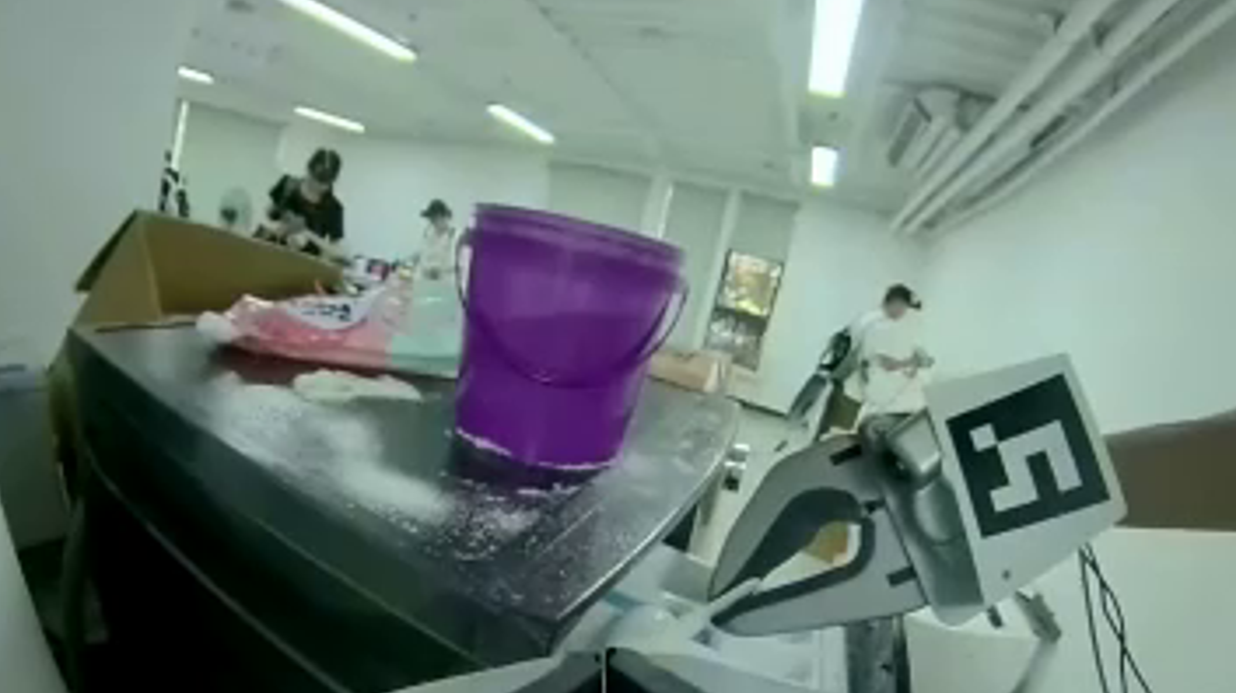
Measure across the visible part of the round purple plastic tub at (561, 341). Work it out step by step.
Physical size ≈ 13.3 cm
Opposite edges: (462, 338), (654, 354)
Size in the image = √((654 - 462)² + (354 - 338)²) = 193 px
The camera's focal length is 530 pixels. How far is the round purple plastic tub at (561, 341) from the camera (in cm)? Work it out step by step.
Depth = focal length · physical size / size in the image = 530 · 13.3 / 193 = 36.5 cm
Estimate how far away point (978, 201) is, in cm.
331.6
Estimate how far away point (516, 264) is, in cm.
32.7
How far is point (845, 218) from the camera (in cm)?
423.4
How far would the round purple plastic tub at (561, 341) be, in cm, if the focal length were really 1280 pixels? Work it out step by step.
Depth = focal length · physical size / size in the image = 1280 · 13.3 / 193 = 88.2 cm
